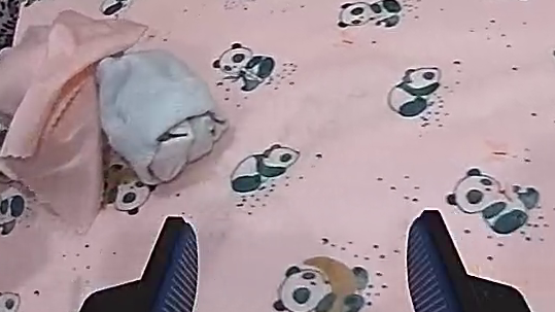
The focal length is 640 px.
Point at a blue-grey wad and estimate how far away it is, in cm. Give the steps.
Position in the image: (158, 128)
Opposite edges: (115, 58), (191, 162)
Apparent size = sqrt((191 - 115)**2 + (162 - 58)**2) = 129 px
Physical size ~ 5.8 cm
Distance from the camera = focal length * physical size / apparent size = 640 * 5.8 / 129 = 28.8 cm
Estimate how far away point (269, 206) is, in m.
0.27
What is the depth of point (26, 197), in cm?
30.6
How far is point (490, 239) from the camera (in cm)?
23.4
